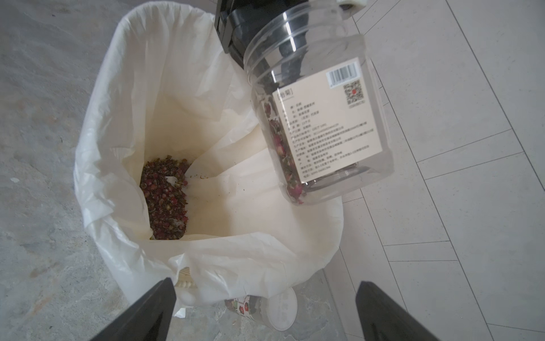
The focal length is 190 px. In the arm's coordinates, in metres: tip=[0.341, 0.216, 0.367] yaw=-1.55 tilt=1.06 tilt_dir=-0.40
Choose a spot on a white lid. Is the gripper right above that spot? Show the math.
White lid: pixel (281, 308)
Where the gripper would land: (223, 287)
Gap right in the image: about 0.164 m
Gap up in the image: about -0.030 m
Image right, in the arm's axes = (cos(yaw), sin(yaw)) = (cos(-1.55), sin(-1.55)) = (0.021, -1.000)
Image up, in the arm's axes = (-sin(yaw), cos(yaw)) = (1.000, 0.021)
Move = gap right * image right + gap up * image up = 0.164 * (0.021, -1.000) + (-0.030) * (1.000, 0.021) = (-0.027, -0.165) m
Target = tip + move = (0.341, 0.216) + (-0.027, -0.165) = (0.314, 0.051) m
Distance to move = sqrt((-0.027)^2 + (-0.165)^2) = 0.167 m
Lined up (within 0.02 m)? 0.167 >= 0.02, so no
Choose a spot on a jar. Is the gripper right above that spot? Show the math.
Jar: pixel (315, 89)
Where the gripper would land: (223, 287)
Gap right in the image: about 0.008 m
Gap up in the image: about 0.102 m
Image right, in the arm's axes = (cos(yaw), sin(yaw)) = (cos(-1.55), sin(-1.55)) = (0.021, -1.000)
Image up, in the arm's axes = (-sin(yaw), cos(yaw)) = (1.000, 0.021)
Move = gap right * image right + gap up * image up = 0.008 * (0.021, -1.000) + 0.102 * (1.000, 0.021) = (0.102, -0.006) m
Target = tip + move = (0.341, 0.216) + (0.102, -0.006) = (0.443, 0.210) m
Distance to move = sqrt(0.102^2 + (-0.006)^2) = 0.102 m
Lined up (within 0.02 m)? 0.102 >= 0.02, so no
